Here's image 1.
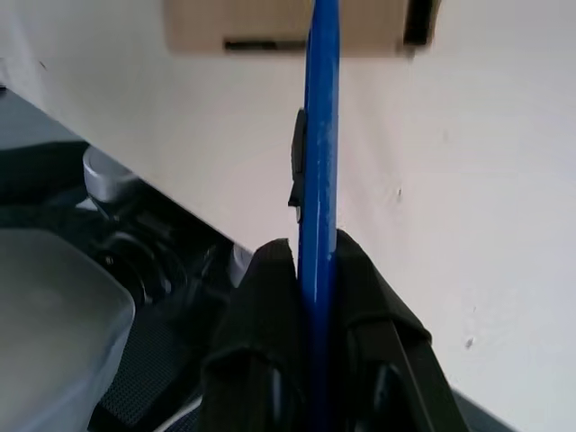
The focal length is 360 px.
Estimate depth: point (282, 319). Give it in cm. 6.1 centimeters.
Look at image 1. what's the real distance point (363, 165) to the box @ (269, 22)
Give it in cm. 9.6 centimeters.
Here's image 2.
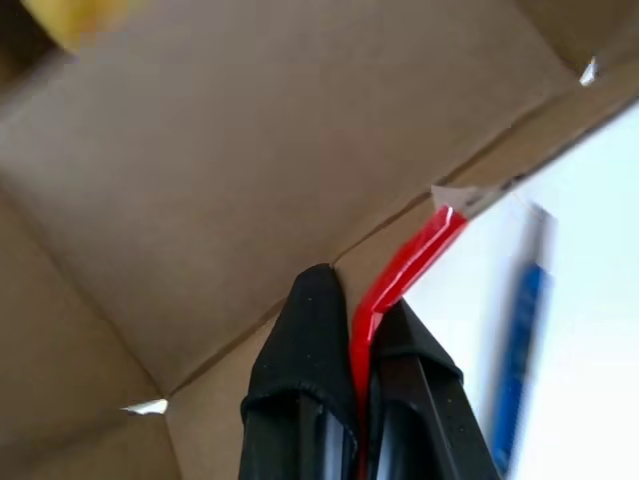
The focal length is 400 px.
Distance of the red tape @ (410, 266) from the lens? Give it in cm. 6.3 centimeters.
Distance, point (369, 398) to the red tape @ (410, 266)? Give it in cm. 2.2 centimeters.
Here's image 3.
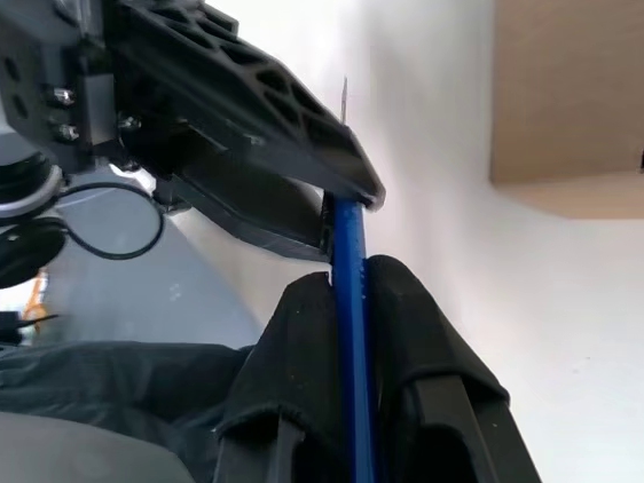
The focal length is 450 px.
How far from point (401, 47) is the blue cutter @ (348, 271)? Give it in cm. 14.7 centimeters.
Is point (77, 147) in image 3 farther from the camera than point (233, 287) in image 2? No.
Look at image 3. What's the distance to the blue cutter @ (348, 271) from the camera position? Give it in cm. 8.3 centimeters.
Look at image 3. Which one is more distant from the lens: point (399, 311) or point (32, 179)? Point (32, 179).
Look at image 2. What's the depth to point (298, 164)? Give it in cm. 16.8 centimeters.
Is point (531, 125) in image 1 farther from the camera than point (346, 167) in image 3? Yes.
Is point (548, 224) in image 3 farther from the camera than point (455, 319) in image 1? No.
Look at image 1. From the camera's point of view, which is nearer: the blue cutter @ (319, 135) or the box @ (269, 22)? The blue cutter.
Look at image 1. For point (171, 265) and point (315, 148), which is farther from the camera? Point (171, 265).
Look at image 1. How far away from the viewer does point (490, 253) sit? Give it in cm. 18.6 centimeters.
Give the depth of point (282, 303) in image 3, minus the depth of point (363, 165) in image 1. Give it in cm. -11.7 centimeters.
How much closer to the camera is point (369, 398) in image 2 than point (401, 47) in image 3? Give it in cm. 13.5 centimeters.
